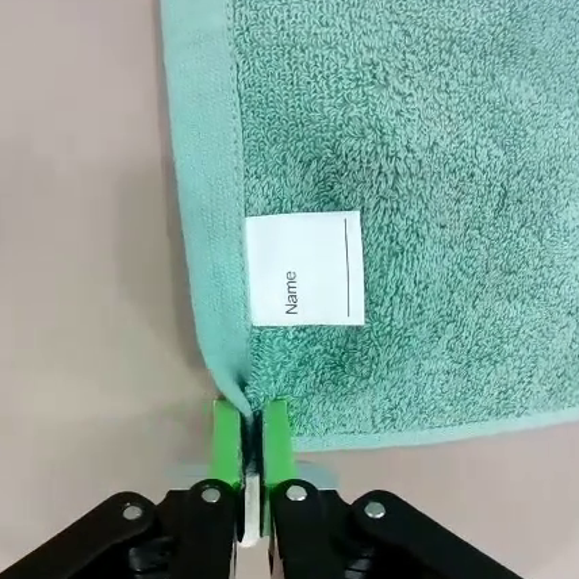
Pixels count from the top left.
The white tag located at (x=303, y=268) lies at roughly 5.4in from the camera.
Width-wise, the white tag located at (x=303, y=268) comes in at 1.3in.
